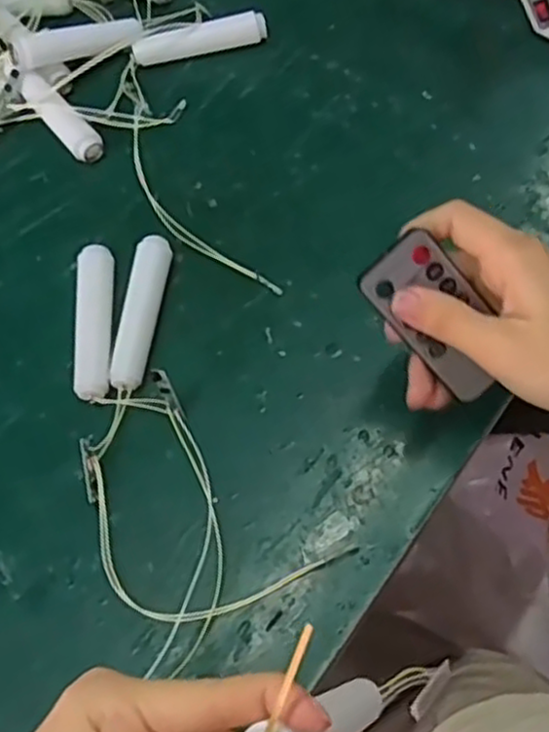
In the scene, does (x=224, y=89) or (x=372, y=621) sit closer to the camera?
(x=224, y=89)

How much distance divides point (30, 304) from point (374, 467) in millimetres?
217

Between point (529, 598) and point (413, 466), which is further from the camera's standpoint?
point (529, 598)

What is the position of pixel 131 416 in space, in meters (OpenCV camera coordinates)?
(-0.073, 0.026, 0.385)

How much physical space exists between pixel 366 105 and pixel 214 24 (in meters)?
0.118

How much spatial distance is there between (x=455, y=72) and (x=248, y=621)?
0.370 meters

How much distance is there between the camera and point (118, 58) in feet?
1.643

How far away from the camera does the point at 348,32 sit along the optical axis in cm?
50.5

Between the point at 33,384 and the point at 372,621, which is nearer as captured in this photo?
the point at 33,384

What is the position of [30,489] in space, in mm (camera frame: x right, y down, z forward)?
(-123, 62, 382)

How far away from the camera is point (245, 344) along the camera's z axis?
404 millimetres

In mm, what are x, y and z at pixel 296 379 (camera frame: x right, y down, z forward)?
(12, 7, 391)

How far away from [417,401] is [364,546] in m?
0.074

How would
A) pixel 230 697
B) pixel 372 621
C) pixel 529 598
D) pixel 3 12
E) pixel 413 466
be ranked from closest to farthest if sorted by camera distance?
pixel 230 697 < pixel 413 466 < pixel 3 12 < pixel 372 621 < pixel 529 598

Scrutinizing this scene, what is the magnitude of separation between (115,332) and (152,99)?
0.601 ft

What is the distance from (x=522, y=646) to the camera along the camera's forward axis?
2.466ft

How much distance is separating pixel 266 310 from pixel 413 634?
1.090ft

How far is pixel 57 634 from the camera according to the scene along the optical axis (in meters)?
0.350

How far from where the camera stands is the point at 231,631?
33.7cm

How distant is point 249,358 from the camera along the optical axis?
1.313 feet

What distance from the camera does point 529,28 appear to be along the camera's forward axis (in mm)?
483

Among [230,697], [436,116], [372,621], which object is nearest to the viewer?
[230,697]

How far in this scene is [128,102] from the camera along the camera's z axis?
1.603 feet
